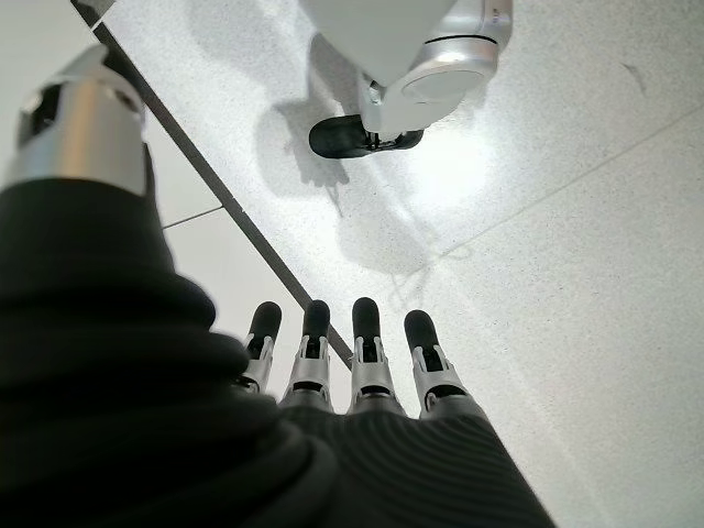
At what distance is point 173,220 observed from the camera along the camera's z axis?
41.0 cm

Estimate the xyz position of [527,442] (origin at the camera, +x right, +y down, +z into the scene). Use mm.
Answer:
(427, 368, 689)

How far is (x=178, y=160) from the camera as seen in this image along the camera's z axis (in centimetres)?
49.9

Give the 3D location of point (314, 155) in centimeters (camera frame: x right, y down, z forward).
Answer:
(-1.8, -19.9, 58.3)

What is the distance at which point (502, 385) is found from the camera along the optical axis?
667 mm

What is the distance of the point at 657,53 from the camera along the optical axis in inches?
18.45

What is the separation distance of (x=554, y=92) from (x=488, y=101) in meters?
0.10

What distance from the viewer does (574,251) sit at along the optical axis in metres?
0.57

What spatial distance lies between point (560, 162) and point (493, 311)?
11.01 inches

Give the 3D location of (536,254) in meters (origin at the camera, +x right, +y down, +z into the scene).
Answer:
(0.377, -0.023, 0.584)

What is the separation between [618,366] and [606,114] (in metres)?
0.46

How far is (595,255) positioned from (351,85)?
511mm

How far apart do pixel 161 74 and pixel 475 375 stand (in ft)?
2.69

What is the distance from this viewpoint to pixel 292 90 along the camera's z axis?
552mm

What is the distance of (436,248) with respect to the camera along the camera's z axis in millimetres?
604

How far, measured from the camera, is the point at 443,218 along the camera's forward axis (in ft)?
1.92

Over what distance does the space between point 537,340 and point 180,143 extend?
2.449 feet

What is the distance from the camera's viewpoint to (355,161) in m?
0.58
